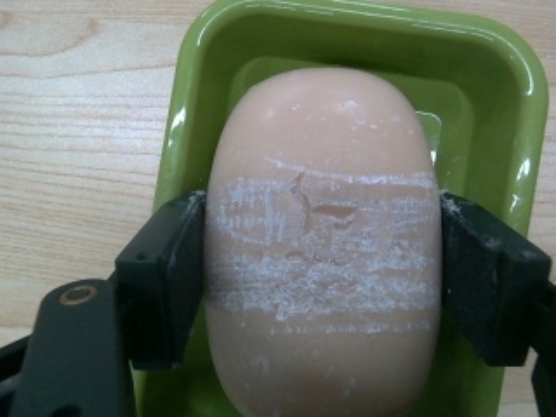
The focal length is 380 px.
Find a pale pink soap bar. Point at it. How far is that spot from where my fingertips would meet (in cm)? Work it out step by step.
Where the fingertips would meet: at (324, 237), depth ~ 11.2 cm
Pale pink soap bar: at (322, 235), depth ~ 7.6 cm
Ahead = object depth - fingertip depth = 7.6 - 11.2 = -3.6 cm
Right of the fingertips ~ -0.3 cm
Down from the fingertips ~ -0.3 cm
Straight-line distance = sqrt(ahead**2 + right**2 + down**2) = sqrt((-3.6)**2 + (-0.3)**2 + (-0.3)**2) = 3.6 cm
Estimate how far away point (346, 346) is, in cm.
7.8
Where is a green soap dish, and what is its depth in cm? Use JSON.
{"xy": [362, 44], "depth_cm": 8.7}
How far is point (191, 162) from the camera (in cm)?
8.6
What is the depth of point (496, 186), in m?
0.09
